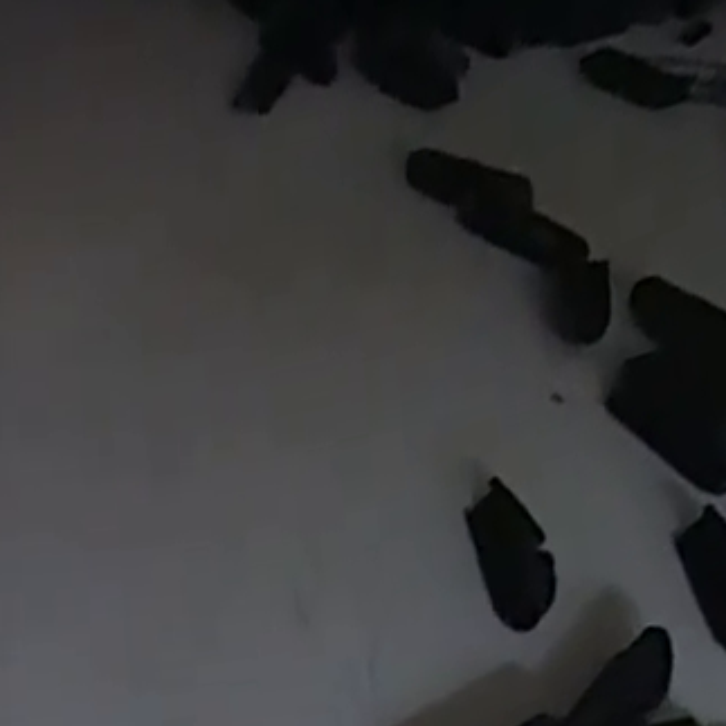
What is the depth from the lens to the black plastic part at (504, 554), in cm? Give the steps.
Edge pixels: (489, 479), (537, 624)
Physical span parallel to the image plane ≈ 5.9 cm
Span in the image = sqrt((537 - 489)^2 + (624 - 479)^2) = 153 px
Focal length ≈ 1360 px
Distance from the camera = focal length * physical span / span in the image = 1360 * 5.9 / 153 = 52.4 cm
